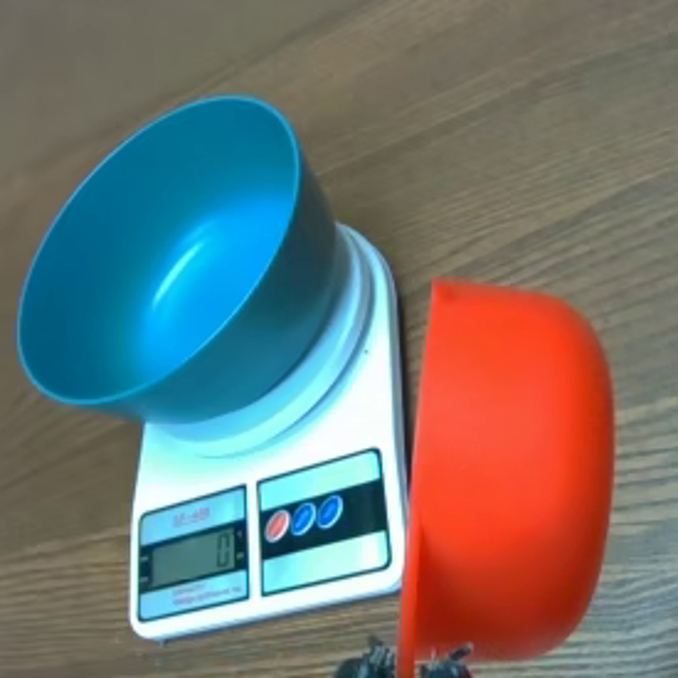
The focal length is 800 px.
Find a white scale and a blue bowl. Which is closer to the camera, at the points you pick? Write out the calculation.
White scale: pixel (269, 484), depth ~ 38.2 cm
Blue bowl: pixel (188, 277), depth ~ 44.3 cm
Depths: 38.2 < 44.3
Closer to the camera: white scale
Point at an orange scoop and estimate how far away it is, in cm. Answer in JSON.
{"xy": [511, 474], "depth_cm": 9.9}
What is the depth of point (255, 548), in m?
0.374
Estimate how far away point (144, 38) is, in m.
0.597
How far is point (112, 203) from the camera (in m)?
0.424
